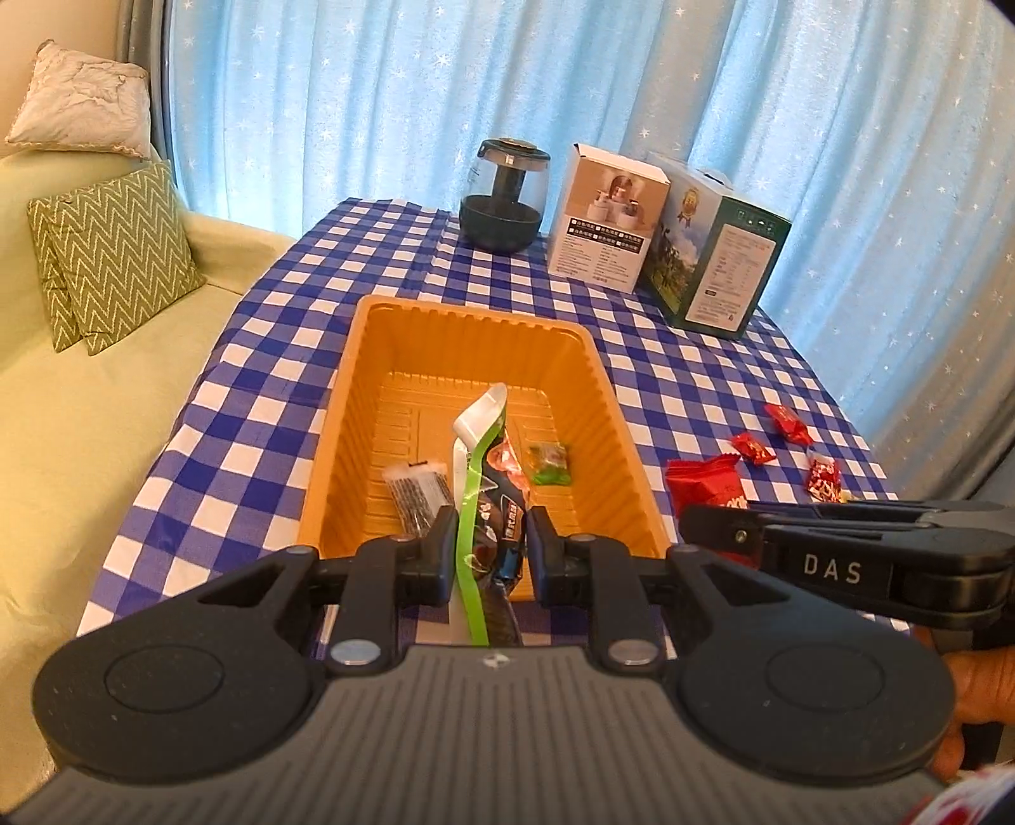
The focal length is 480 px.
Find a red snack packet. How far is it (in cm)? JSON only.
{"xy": [705, 486], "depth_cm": 19.6}
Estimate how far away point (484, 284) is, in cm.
60.2
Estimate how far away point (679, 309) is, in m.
0.612
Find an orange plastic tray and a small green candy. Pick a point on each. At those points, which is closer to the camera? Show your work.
Orange plastic tray: pixel (356, 407), depth ~ 32.8 cm
Small green candy: pixel (549, 464), depth ~ 37.0 cm
Comparison: 32.8 < 37.0
Closer: orange plastic tray
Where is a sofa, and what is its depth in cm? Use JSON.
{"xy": [96, 413], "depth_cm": 68.1}
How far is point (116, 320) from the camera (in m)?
0.814
